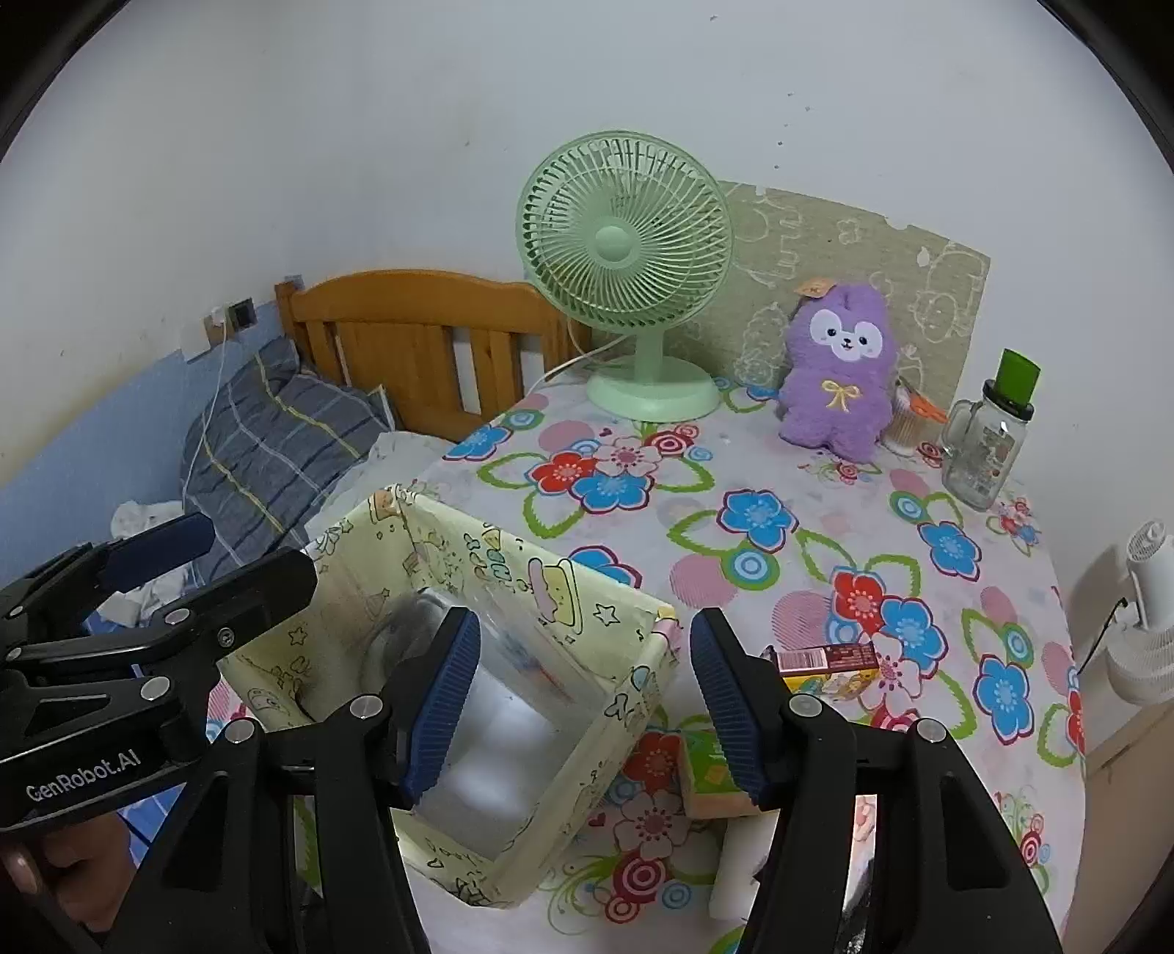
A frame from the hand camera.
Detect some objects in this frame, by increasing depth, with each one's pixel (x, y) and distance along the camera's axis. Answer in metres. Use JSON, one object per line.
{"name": "small snack box", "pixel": [838, 672], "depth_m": 0.212}
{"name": "green electric fan", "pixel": [625, 232], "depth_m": 0.356}
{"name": "purple plush toy", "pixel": [841, 345], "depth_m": 0.430}
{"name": "wooden headboard", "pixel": [391, 329], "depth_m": 0.853}

